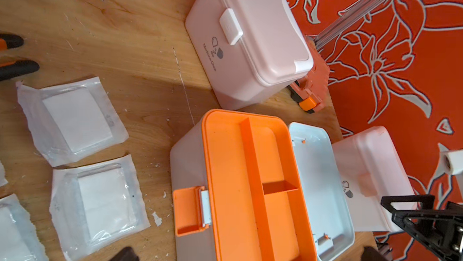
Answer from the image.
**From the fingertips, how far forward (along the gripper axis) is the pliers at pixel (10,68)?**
Approximately 19.7cm

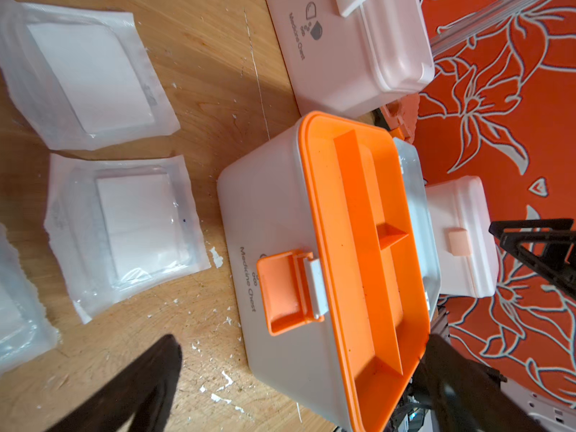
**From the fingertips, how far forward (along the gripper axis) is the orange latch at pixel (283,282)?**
Approximately 6.0cm

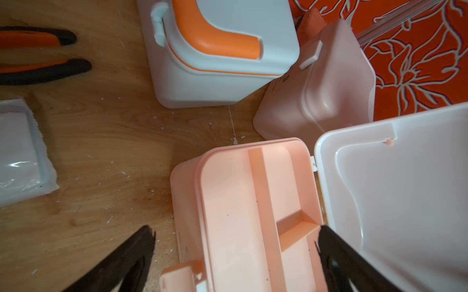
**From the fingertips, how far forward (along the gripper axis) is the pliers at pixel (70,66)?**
Approximately 14.3cm

